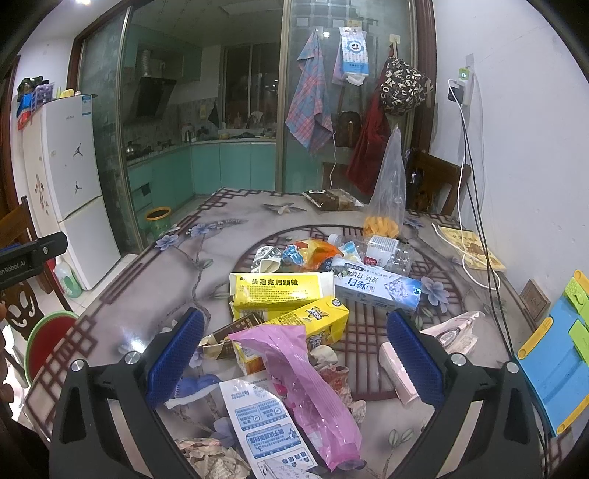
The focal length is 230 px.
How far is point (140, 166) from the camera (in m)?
1.48
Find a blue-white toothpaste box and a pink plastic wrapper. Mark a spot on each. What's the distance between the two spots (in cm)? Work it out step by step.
Blue-white toothpaste box: at (363, 283), depth ~ 31.4 cm
Pink plastic wrapper: at (322, 415), depth ~ 14.2 cm
Offset across the image ~ 11.1 cm
Depth offset = 31.4 - 14.2 = 17.2 cm
Distance = sqrt(offset across the image**2 + depth offset**2) = sqrt(11.1**2 + 17.2**2) = 20.5 cm
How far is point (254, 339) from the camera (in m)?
0.18
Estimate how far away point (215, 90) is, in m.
2.04
